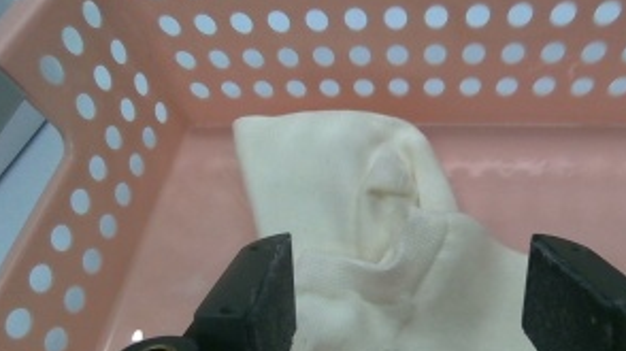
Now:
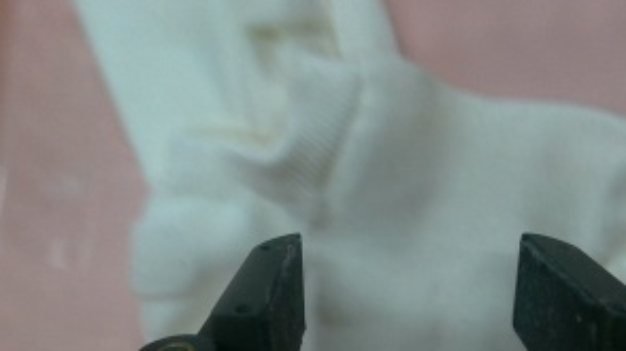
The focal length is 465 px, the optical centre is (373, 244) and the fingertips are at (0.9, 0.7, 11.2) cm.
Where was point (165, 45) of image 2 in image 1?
[299, 192]
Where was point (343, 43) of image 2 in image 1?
[425, 207]
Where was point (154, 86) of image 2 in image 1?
[286, 217]
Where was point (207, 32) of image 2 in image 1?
[332, 188]
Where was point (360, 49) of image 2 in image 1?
[437, 212]
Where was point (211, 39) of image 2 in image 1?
[335, 192]
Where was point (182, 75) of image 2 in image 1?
[309, 213]
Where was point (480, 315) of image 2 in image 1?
out of view
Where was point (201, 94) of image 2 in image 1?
[321, 227]
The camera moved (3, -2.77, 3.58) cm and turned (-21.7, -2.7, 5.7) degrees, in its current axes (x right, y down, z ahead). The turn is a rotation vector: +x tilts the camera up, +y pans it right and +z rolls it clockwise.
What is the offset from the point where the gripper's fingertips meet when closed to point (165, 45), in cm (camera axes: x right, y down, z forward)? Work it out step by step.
Match in image 1: (299, 192)
Lens distortion: small
With the camera's turn undone = (299, 192) rotated by (21.7, 2.7, -5.7) degrees = (299, 5)
Shift in x = 299 - 165 = 134 px
Pixels from centre = 299 - 373 = -74 px
Depth = (focal length · move right - pixels from centre · move ahead) / shift = (465 · 3 - (-74) · 3.58) / 134 = (1395 - (-264.92)) / 134 = 1659.92 / 134 = 12.4 cm
Right of the camera = (x - centre x) · depth / focal length = (165 - 373) · 12.4 / 465 = -5.5 cm
Down from the camera = (y - centre y) · depth / focal length = (45 - 244) · 12.4 / 465 = -5.3 cm
Offset = (right, down, depth) - fingertips = (-5.5, -5.3, 12.4) - (0.9, 0.7, 11.2) = (-6.4, -6.0, 1.2) cm
Would closing now pinch that exact spot? no
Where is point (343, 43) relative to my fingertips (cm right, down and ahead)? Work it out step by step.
Match in image 1: (425, 207)
Lens distortion: small
With the camera's turn undone = (425, 207) rotated by (21.7, 2.7, -5.7) degrees = (441, 7)
Shift in x = 441 - 343 = 98 px
Pixels from centre = 441 - 373 = 68 px
Depth = (focal length · move right - pixels from centre · move ahead) / shift = (465 · 3 - 68 · 3.58) / 98 = (1395 - 243.44) / 98 = 1151.56 / 98 = 11.8 cm
Right of the camera = (x - centre x) · depth / focal length = (343 - 373) · 11.8 / 465 = -0.8 cm
Down from the camera = (y - centre y) · depth / focal length = (43 - 244) · 11.8 / 465 = -5.1 cm
Offset = (right, down, depth) - fingertips = (-0.8, -5.1, 11.8) - (0.9, 0.7, 11.2) = (-1.7, -5.8, 0.6) cm
Would closing now pinch that exact spot? no
